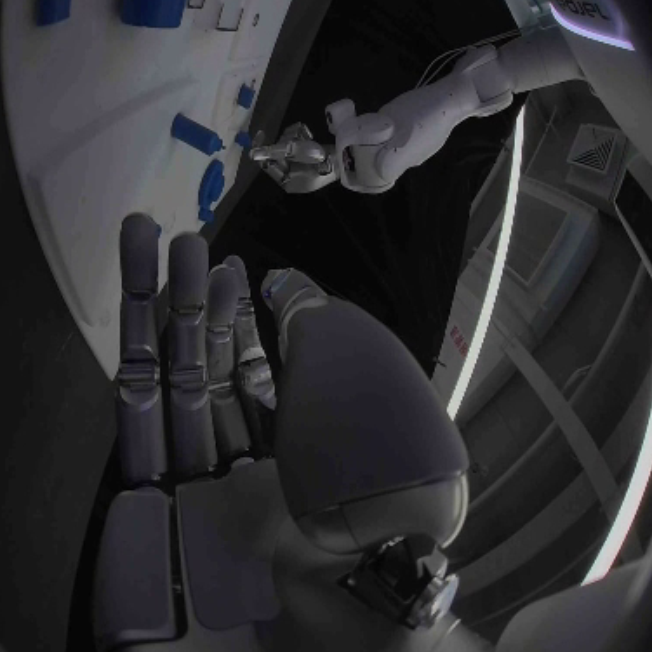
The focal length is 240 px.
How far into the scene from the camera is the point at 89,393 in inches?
6.21

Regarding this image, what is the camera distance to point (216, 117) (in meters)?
0.205

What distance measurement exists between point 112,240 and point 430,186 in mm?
1157

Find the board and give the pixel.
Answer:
(77, 94)

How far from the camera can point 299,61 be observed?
464mm

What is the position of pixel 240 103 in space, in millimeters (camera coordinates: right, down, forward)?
(-102, -231, 235)

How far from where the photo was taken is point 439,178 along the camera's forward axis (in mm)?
979

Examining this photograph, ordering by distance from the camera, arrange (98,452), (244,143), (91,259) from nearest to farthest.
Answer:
(91,259) < (98,452) < (244,143)

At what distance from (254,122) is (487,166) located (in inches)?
54.56

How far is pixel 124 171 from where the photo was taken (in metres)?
0.097

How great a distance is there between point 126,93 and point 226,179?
31.6 centimetres

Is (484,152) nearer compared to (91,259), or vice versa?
(91,259)

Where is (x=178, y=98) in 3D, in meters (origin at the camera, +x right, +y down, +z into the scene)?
(-0.104, -0.135, 0.117)

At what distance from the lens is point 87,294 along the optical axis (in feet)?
0.331

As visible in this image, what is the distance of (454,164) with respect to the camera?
39.59 inches

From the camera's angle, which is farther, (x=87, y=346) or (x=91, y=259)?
(x=87, y=346)

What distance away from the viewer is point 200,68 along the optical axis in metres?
0.137

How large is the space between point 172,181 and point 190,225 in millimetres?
133
